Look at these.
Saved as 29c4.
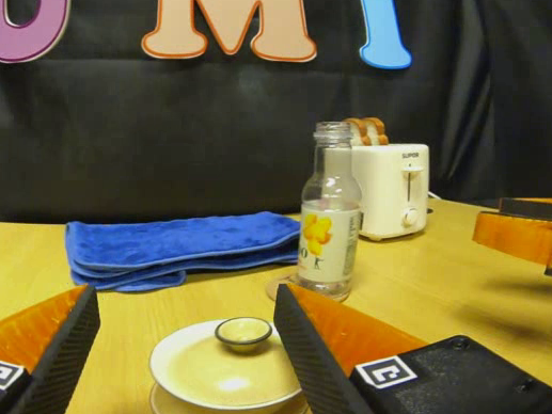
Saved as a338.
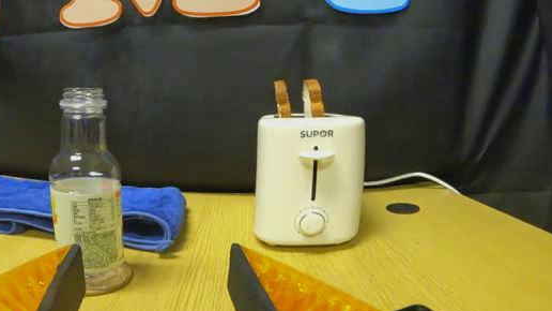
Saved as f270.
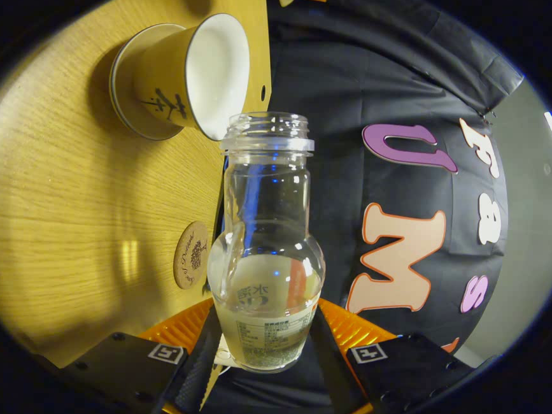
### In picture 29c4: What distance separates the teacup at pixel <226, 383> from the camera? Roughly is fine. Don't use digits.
Six inches

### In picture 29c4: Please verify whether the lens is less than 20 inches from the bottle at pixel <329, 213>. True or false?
True

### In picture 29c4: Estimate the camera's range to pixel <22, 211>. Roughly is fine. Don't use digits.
Twenty inches

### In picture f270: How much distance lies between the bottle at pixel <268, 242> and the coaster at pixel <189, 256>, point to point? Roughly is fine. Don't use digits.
Eight inches

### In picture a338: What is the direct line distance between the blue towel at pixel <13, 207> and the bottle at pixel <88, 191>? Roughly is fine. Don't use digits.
Seven inches

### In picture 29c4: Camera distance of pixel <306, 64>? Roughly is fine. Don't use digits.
Twenty-four inches

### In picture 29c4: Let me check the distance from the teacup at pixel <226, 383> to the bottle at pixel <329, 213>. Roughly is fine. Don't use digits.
Eight inches

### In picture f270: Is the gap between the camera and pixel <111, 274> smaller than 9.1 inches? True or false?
True

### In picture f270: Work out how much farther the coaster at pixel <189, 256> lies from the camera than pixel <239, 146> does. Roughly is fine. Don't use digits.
Seven inches

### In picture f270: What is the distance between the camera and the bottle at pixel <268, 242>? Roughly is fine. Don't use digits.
Three inches

